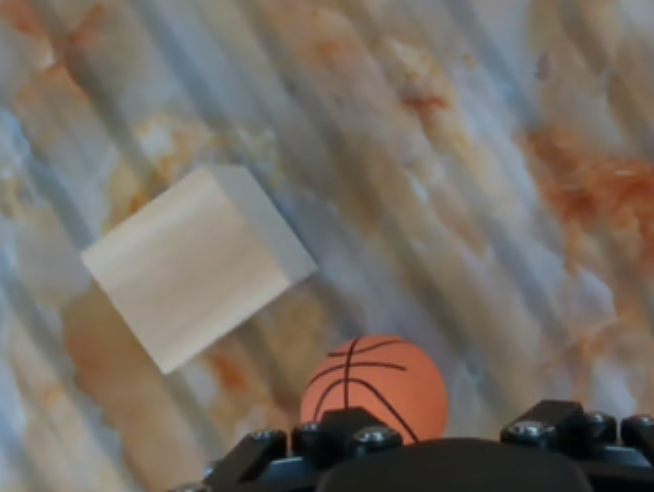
Would a person facing the camera see the cube located at 196,263 to the left of the ball?

no

If the robot finishes with the cube located at 196,263 and moves on to the ball, is its sideways motion in the image to the left or right?

right

Which of the cube located at 196,263 or the ball would a wiper moving downward from the image's top border reach sooner?

the cube

